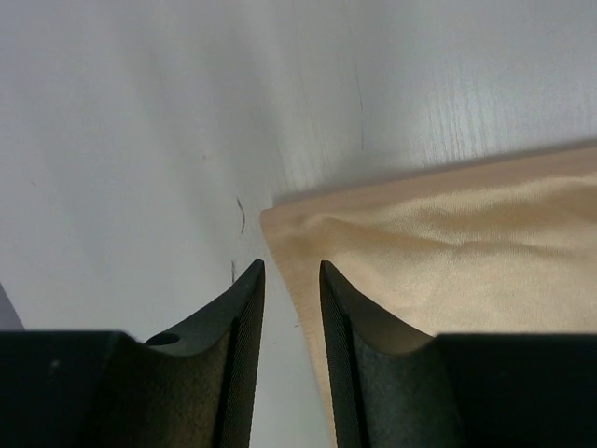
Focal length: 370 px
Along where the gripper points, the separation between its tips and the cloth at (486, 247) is two centimetres.
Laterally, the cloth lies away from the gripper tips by nine centimetres to the right.
